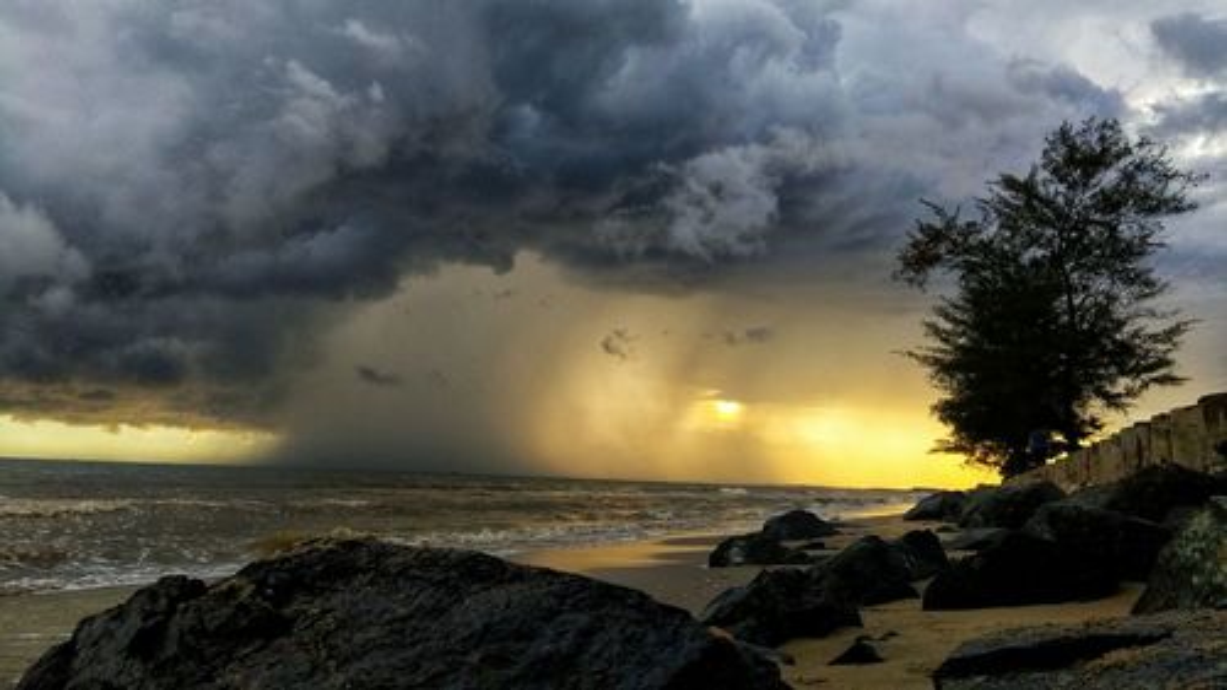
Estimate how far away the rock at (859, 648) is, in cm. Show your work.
Edges: (829, 661), (884, 658)
True span ≈ 37.1 cm
Span in pixels = √((884 - 829)² + (661 - 658)²) = 55 px
Focal length ≈ 1100 px
Depth = focal length · true span / span in pixels = 1100 · 37.1 / 55 = 742.0 cm
